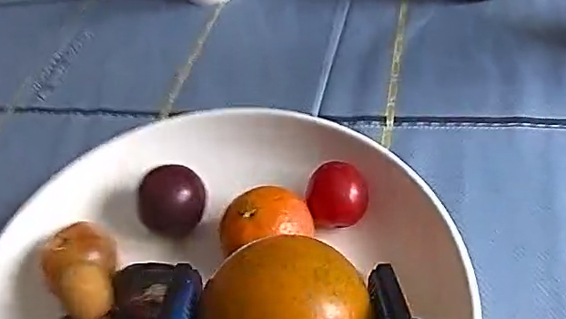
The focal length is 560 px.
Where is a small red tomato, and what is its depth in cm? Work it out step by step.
Location: (336, 198)
Edge pixels: (337, 160), (337, 227)
Size in the image = 227 - 160 = 67 px
Real size ≈ 3.2 cm
Depth = focal length × real size / size in the image = 560 × 3.2 / 67 = 26.7 cm
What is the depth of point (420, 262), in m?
0.248
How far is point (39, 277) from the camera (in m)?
0.288
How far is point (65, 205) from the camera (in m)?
0.306
